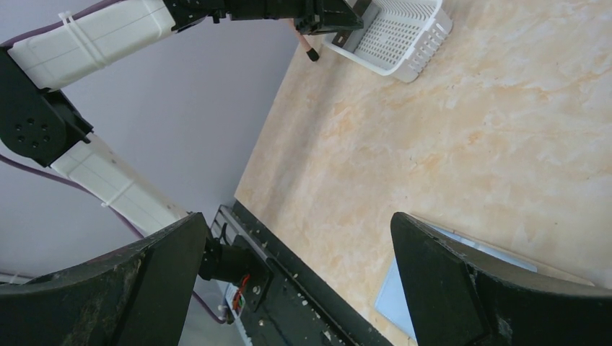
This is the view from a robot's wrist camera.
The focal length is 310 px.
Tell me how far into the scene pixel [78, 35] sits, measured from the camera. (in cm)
Approx. 35.0 cm
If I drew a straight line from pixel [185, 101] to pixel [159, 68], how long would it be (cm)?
Approx. 8.9 cm
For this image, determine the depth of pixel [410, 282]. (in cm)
Approx. 12.2 cm
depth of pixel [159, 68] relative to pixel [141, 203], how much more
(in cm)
Approx. 28.5 cm
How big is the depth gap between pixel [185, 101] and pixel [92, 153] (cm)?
Approx. 36.8 cm
